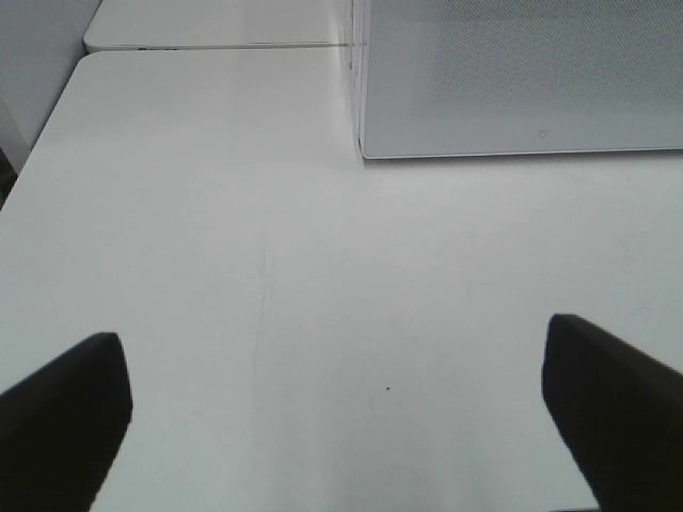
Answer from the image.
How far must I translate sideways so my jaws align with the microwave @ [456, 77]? 10.6 cm right
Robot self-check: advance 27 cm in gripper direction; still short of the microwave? yes
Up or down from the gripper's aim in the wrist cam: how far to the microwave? 3.6 cm up
